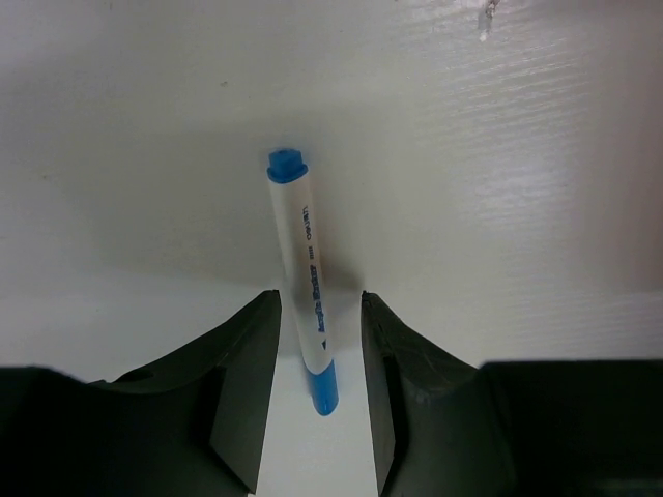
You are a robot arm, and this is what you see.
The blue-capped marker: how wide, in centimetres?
1.3 cm.
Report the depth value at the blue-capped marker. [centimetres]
12.5 cm.
